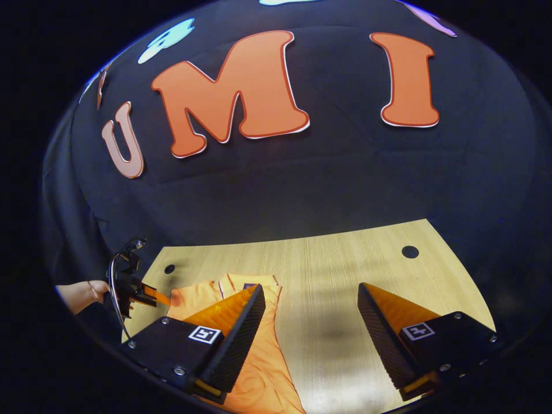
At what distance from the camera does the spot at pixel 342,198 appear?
Roughly 46.0 centimeters from the viewpoint.
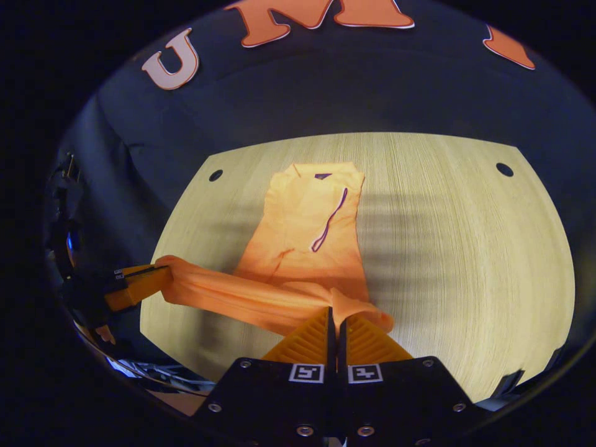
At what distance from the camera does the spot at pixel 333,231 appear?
Roughly 33.5 centimeters from the viewpoint.
